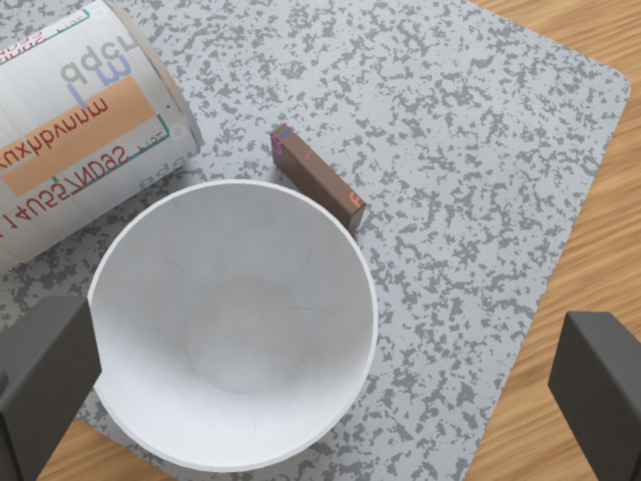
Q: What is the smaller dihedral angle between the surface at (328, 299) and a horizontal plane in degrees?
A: 54
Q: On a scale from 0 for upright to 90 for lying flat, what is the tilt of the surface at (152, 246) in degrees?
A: 17
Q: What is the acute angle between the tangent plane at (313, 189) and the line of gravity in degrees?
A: 0
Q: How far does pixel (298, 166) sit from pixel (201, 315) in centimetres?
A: 7.9
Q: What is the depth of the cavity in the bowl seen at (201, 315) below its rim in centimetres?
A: 5.2
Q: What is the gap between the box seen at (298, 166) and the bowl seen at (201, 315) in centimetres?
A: 1.6
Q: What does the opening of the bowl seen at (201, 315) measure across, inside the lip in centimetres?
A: 10.0
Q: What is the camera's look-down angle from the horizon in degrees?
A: 73
